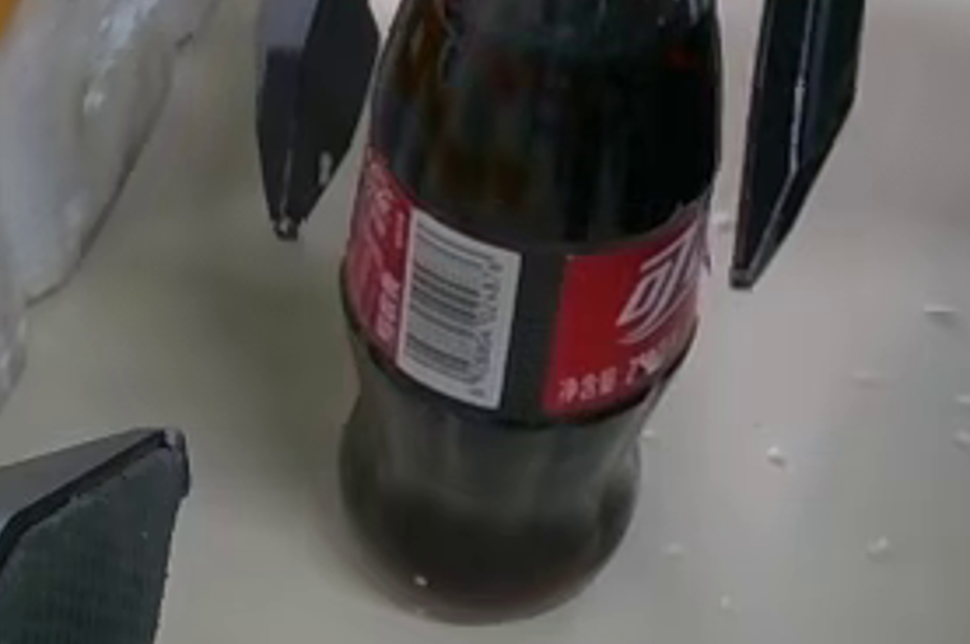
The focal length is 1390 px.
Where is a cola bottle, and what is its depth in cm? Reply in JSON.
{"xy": [523, 264], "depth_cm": 17.8}
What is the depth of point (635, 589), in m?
0.260
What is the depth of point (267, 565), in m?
0.253
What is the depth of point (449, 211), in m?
0.176
